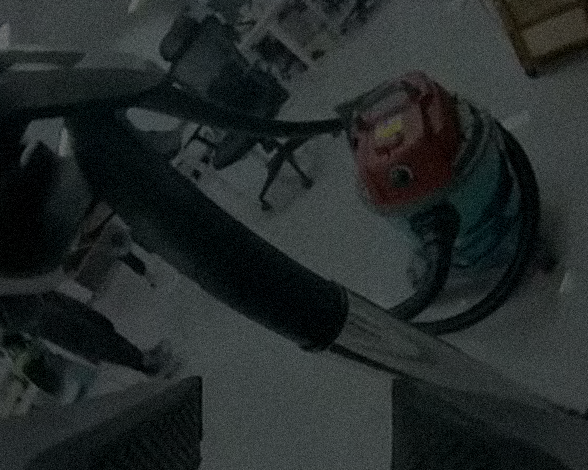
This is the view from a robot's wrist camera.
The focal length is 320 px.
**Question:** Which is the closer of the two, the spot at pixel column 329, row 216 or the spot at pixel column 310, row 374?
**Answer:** the spot at pixel column 310, row 374

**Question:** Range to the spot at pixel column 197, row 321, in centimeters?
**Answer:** about 188.5 cm

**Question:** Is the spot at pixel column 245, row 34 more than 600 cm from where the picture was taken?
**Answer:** no

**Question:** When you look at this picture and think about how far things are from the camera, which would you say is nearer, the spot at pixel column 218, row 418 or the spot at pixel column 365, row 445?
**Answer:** the spot at pixel column 365, row 445

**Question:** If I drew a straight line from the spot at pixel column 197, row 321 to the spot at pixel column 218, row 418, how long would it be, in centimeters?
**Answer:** about 78.6 cm

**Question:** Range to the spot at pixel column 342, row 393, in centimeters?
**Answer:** about 83.9 cm

